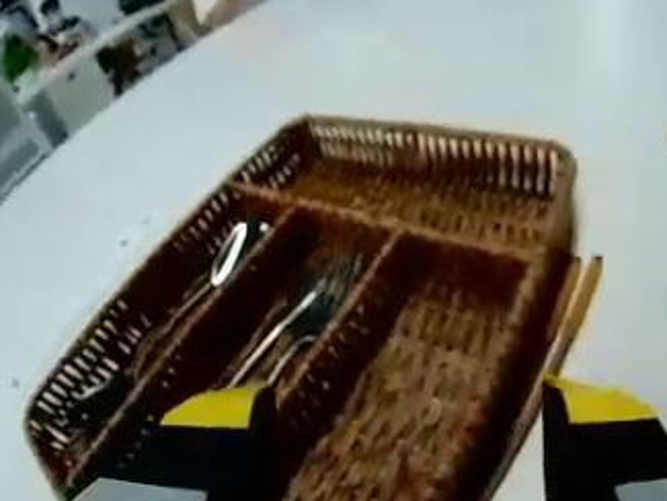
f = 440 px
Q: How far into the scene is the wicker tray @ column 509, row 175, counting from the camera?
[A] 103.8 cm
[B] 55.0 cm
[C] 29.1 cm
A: C
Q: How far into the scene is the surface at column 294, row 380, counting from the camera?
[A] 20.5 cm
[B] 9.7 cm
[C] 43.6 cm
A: A
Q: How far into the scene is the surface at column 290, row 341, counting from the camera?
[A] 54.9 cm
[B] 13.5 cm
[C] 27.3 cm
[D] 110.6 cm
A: C
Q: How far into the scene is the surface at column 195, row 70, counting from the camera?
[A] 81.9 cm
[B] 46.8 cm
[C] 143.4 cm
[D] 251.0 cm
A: A
